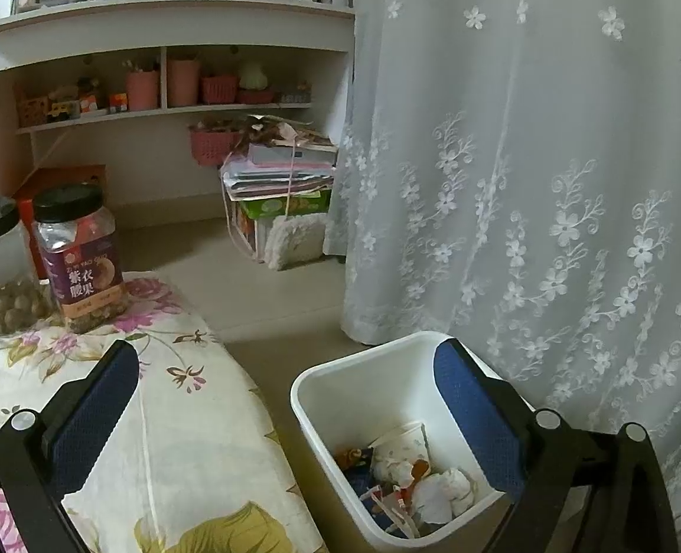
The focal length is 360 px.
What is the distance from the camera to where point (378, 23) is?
1.786 feet

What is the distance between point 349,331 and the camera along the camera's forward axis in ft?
2.586

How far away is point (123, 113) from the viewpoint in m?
0.852

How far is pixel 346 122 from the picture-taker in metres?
0.908

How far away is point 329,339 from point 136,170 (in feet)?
2.948

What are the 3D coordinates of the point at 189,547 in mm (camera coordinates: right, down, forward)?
(-102, 207, 198)

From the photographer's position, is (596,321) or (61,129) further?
(61,129)

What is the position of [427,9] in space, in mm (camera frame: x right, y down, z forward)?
(154, -408, 444)

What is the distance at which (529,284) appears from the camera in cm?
43.5

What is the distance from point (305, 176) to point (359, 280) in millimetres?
402

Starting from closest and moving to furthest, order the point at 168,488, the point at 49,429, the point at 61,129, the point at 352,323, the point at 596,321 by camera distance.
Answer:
1. the point at 49,429
2. the point at 168,488
3. the point at 596,321
4. the point at 352,323
5. the point at 61,129

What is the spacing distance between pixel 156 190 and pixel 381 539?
1.282 m

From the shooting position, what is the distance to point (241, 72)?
977mm

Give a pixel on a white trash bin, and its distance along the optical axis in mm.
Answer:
[348, 389], 423 mm

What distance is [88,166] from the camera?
3.001 ft

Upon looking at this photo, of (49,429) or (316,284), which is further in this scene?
(316,284)

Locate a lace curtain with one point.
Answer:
(554,153)

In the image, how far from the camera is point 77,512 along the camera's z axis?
0.189m

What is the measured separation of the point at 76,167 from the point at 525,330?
1264 millimetres
